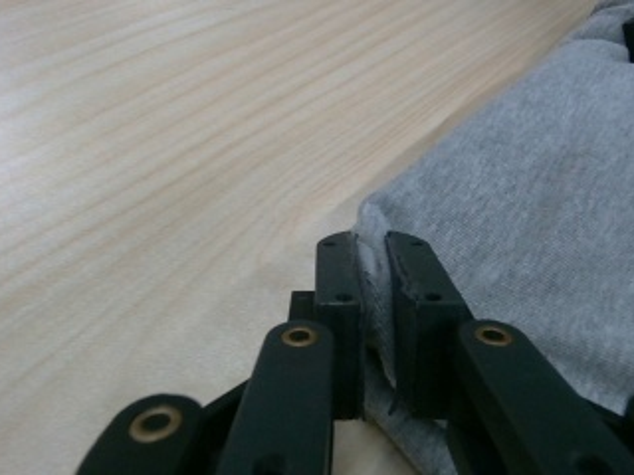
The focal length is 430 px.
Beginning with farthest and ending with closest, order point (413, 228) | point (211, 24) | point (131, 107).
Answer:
1. point (211, 24)
2. point (131, 107)
3. point (413, 228)

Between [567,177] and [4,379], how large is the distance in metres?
0.151

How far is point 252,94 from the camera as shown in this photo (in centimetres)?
16.4

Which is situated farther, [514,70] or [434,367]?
[514,70]

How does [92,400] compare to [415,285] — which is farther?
[92,400]

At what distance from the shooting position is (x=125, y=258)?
12.1 cm

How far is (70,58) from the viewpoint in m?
0.163

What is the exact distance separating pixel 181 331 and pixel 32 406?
3.5 cm

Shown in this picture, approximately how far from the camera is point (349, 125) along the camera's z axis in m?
0.161

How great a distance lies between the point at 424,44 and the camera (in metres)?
0.196

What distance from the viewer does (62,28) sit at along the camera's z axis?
171 millimetres

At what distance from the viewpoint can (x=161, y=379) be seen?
105 millimetres

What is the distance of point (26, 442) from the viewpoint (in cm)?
9.5

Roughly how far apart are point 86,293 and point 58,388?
0.024 metres

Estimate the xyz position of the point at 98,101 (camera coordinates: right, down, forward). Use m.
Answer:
(-0.076, -0.047, 0.152)

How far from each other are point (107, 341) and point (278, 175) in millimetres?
70

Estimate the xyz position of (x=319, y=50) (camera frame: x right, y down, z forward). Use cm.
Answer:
(0.1, -8.0, 18.4)
